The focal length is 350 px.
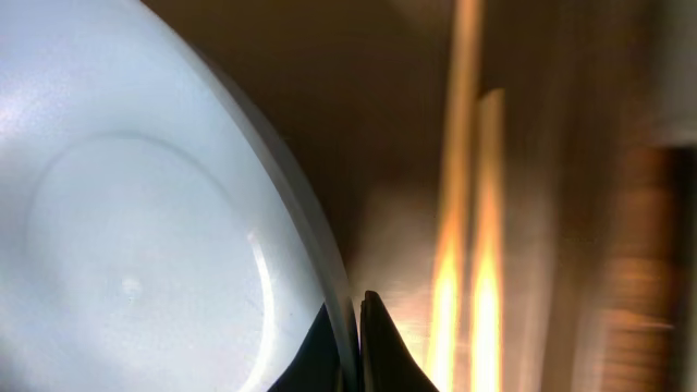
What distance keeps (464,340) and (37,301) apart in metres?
0.180

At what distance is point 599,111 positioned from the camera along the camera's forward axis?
124mm

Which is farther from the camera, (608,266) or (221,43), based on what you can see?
(221,43)

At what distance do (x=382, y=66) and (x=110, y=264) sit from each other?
13.6 centimetres

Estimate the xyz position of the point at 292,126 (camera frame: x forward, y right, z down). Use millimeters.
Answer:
(147, -22, -28)

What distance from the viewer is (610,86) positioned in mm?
122

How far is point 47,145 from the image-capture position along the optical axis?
0.142 meters

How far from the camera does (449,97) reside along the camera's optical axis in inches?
5.32

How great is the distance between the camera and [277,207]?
0.428 feet

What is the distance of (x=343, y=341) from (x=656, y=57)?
0.140 meters

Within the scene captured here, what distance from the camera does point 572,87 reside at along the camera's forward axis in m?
0.125

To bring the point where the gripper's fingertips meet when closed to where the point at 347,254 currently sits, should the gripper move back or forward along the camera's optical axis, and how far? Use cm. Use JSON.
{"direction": "forward", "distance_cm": 5.3}

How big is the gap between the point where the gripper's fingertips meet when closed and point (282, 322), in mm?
46

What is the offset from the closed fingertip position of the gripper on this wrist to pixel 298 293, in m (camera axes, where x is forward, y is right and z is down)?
(0.036, -0.017, 0.002)

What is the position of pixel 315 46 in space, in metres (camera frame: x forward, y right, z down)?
(0.142, -0.012, -0.060)

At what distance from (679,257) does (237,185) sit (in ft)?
0.525

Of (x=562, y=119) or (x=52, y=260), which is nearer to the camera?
(x=562, y=119)

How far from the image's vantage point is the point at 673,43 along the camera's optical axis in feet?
0.387

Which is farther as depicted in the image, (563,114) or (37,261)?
(37,261)

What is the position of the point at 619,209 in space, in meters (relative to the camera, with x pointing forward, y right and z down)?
(0.125, 0.097, 0.005)

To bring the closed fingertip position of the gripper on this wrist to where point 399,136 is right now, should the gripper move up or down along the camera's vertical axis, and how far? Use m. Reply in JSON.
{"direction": "up", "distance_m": 0.058}

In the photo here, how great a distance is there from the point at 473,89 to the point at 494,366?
0.357 ft

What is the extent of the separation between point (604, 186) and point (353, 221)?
9.3 centimetres

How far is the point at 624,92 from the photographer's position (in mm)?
122

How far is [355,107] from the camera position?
14.2 centimetres
